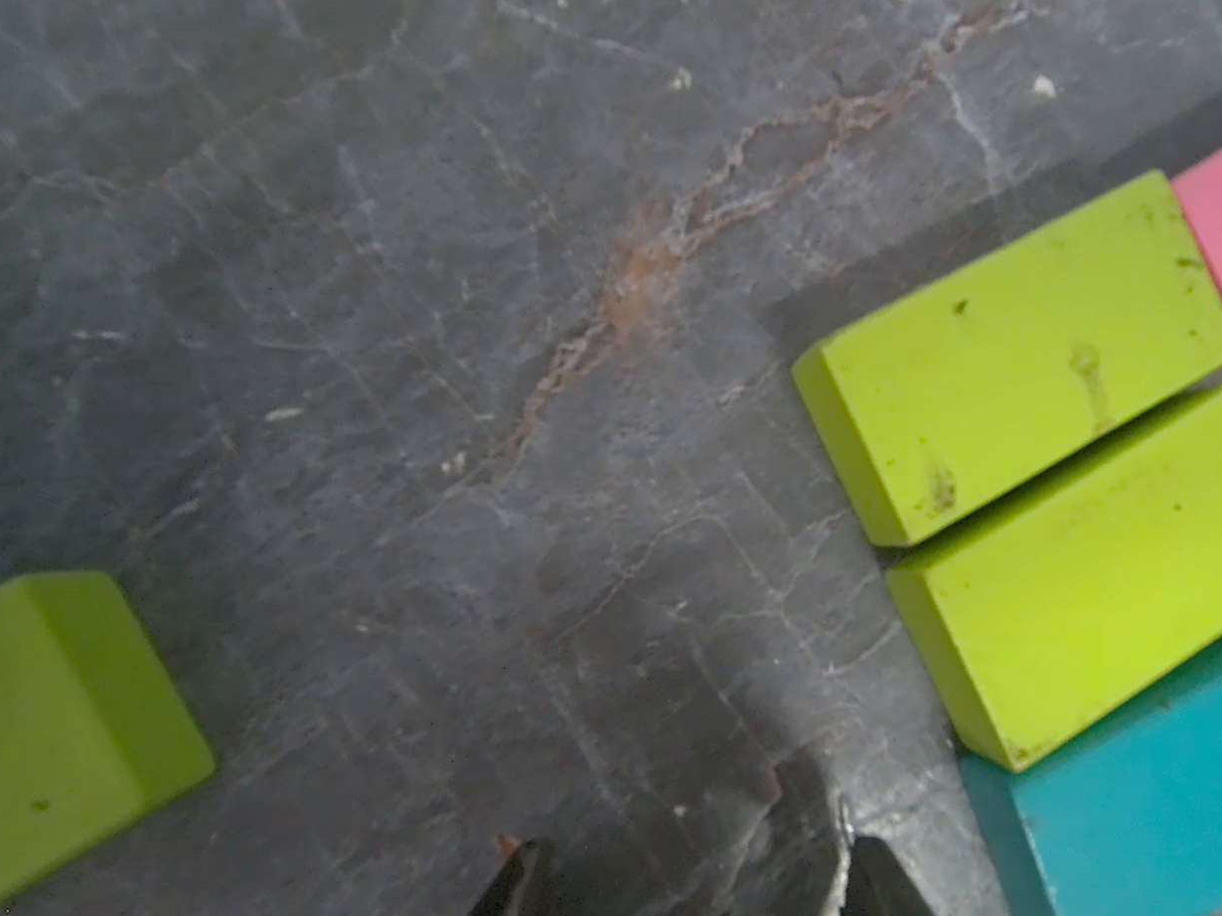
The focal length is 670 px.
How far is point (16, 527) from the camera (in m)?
0.09
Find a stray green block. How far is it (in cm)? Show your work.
Pixel: (954, 392)
Edge pixels: (968, 264), (1068, 455)
Span in pixels = √((1068 - 968)² + (455 - 264)²) = 216 px
Real span ≈ 2.9 cm
Depth = focal length · real span / span in pixels = 670 · 2.9 / 216 = 9.0 cm
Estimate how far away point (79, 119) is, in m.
0.09
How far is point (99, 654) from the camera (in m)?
0.08
